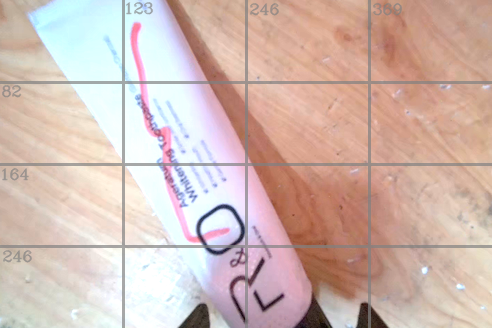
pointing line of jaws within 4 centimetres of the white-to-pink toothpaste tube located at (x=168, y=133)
nope
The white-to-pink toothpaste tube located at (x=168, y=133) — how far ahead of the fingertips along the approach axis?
1.6 centimetres
